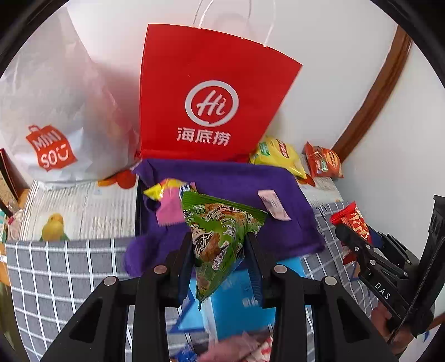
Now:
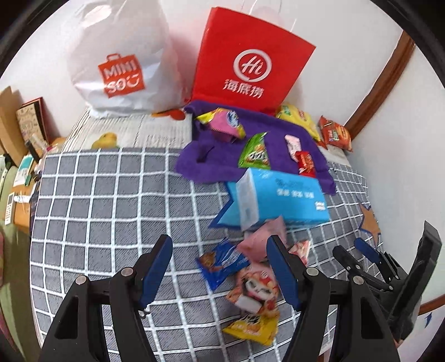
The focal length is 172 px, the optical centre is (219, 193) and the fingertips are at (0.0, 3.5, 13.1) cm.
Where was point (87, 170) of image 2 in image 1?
[41, 267]
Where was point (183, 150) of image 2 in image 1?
[129, 248]
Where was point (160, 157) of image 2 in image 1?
[106, 254]
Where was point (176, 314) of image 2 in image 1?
out of view
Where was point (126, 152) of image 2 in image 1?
[71, 249]
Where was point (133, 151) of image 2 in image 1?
[78, 246]
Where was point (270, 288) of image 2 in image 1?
out of view
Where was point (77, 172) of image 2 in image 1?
[34, 268]
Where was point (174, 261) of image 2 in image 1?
out of view
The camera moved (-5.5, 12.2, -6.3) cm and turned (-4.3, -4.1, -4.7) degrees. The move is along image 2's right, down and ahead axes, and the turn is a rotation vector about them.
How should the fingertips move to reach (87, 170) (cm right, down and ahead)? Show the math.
Same point in image 1: (41, 267)
Lens distortion: too large to triangulate
Depth ~ 22.5 cm
Right of the camera ~ -22.3 cm
Down from the camera ~ -3.9 cm
Offset = (right, down, depth) - fingertips = (-22.3, -3.9, 22.5) - (0.0, 3.5, 13.1) = (-22.3, -7.4, 9.4) cm
Between the fingers? no
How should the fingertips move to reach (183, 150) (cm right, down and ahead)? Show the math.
Same point in image 1: (129, 248)
Lens distortion: too large to triangulate
Depth ~ 27.0 cm
Right of the camera ~ -5.9 cm
Down from the camera ~ -6.9 cm
Offset = (right, down, depth) - fingertips = (-5.9, -6.9, 27.0) - (0.0, 3.5, 13.1) = (-5.9, -10.4, 13.9) cm
Between the fingers? no
